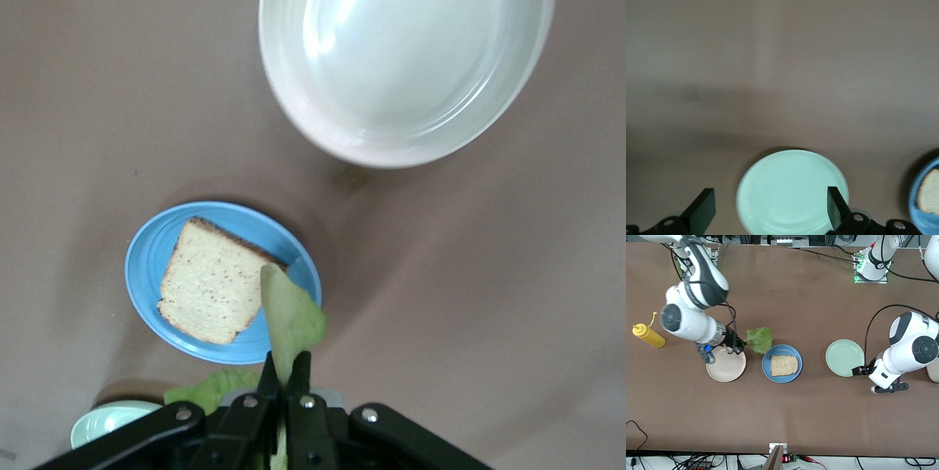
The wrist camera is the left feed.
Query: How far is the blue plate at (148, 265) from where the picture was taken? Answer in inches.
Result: Roughly 15.0 inches.
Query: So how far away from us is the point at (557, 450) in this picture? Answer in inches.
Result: Roughly 19.5 inches.
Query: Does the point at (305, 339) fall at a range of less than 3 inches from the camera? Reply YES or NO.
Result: NO.
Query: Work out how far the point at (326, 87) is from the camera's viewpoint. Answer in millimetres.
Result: Roughly 299 millimetres.
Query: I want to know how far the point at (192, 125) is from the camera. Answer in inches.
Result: Roughly 12.9 inches.
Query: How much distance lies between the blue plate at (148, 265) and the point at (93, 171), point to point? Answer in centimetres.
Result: Roughly 10.3 centimetres.
